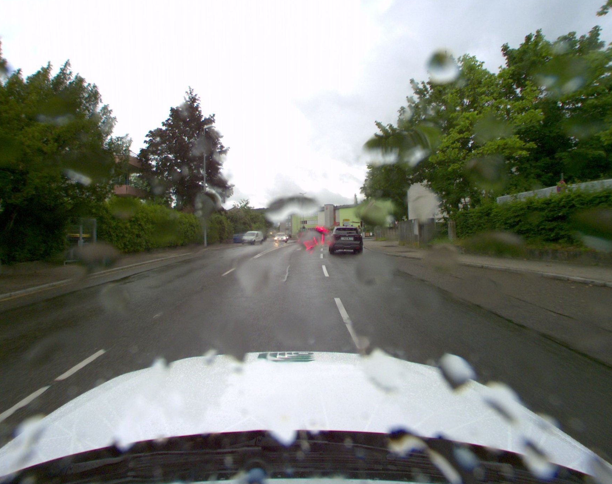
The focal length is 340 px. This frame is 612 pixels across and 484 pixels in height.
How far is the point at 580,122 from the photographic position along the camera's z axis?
17256 mm

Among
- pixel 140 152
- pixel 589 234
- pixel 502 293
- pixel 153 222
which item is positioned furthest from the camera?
pixel 140 152

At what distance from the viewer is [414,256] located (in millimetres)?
15907

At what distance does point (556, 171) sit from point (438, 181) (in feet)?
19.9

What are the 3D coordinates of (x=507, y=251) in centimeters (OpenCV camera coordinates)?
(752, 31, 1358)

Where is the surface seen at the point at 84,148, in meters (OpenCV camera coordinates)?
(-6.99, -2.88, 10.03)

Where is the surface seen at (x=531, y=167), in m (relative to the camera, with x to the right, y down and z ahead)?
(11.66, -3.91, 18.66)

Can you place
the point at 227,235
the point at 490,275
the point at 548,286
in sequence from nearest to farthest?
the point at 548,286 < the point at 490,275 < the point at 227,235

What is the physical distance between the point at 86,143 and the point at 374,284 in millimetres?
9443

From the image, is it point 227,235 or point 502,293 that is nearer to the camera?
point 502,293

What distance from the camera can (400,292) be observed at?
785 centimetres

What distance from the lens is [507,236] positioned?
47.8 ft

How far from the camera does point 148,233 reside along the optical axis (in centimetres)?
2141

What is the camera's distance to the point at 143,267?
47.0 feet

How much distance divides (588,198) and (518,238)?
352cm

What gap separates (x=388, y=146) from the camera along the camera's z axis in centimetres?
2602

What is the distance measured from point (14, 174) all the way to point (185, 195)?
23696 mm

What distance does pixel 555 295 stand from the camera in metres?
7.30

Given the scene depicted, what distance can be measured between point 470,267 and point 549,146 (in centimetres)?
1243

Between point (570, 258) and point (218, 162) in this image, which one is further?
point (218, 162)

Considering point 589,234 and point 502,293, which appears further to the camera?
point 589,234

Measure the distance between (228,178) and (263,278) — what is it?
26.8m

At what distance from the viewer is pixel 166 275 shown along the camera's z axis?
1119cm
